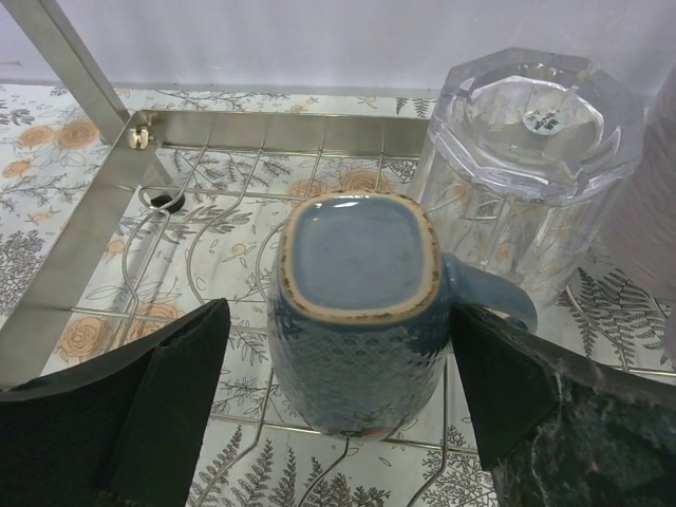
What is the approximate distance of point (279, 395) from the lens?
0.225 metres

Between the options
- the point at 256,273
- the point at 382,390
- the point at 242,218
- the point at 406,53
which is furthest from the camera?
the point at 406,53

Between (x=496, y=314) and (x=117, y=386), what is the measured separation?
10.7 cm

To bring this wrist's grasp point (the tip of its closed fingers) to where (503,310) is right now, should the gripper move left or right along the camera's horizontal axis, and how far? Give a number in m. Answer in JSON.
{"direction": "right", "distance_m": 0.052}

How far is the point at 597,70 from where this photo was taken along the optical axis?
14.0 cm

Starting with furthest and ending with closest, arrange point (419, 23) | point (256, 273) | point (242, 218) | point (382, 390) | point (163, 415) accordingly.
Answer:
point (419, 23) > point (242, 218) > point (256, 273) > point (382, 390) > point (163, 415)

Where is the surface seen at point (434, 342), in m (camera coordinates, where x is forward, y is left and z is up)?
(0.117, -0.026, -0.024)

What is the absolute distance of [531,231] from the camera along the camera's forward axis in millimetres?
137

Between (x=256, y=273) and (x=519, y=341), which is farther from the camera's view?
(x=256, y=273)

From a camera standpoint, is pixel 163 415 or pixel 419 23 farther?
pixel 419 23

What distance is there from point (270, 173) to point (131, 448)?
0.840 ft

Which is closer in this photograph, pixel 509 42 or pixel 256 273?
pixel 256 273

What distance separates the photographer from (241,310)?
255mm

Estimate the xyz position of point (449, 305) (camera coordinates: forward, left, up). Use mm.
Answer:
(121, -32, -14)

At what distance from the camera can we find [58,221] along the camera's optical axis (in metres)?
0.305

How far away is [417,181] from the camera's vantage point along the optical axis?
0.529ft

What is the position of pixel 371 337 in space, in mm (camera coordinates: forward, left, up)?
(102, -7, -20)

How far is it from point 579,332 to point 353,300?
0.620 feet

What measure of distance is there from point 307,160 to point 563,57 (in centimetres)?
20.7

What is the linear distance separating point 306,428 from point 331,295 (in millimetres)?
137

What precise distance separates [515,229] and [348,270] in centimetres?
6.5

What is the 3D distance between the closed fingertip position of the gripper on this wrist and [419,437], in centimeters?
10.2

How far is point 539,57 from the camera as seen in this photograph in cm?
14.5

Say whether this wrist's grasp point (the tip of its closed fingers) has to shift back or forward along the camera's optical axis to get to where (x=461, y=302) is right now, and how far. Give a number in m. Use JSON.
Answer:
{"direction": "back", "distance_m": 0.023}

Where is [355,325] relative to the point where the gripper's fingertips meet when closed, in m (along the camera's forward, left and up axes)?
(-0.049, -0.004, 0.002)

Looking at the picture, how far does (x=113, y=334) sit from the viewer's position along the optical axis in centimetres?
25.1

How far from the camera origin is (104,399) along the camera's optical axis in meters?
0.073
